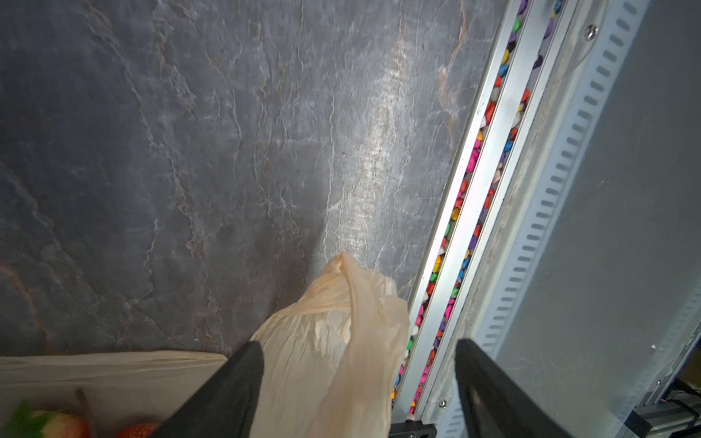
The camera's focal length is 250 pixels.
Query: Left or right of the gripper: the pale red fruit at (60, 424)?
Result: Left.
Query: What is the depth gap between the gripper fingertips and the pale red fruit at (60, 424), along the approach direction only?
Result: ~29 millimeters.
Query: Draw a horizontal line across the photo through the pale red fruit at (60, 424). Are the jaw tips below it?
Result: No.
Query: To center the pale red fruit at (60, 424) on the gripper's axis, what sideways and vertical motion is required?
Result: Left 193 millimeters, then down 101 millimeters.
